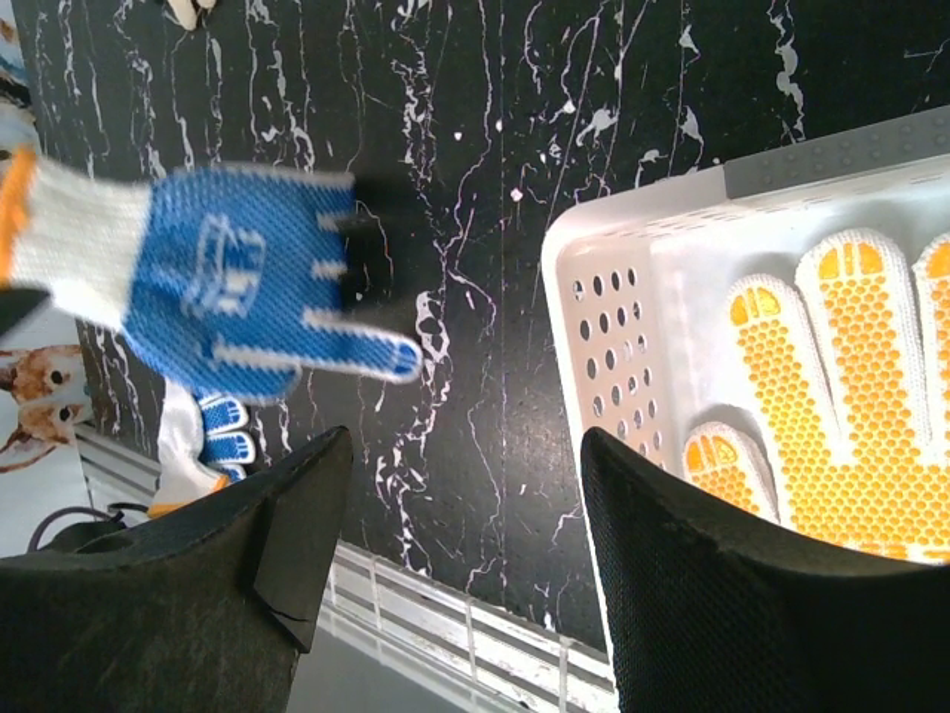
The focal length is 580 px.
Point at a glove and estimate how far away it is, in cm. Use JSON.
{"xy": [215, 266], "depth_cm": 28.8}
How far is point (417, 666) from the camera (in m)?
0.438
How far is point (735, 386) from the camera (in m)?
0.256
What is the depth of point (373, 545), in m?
0.437
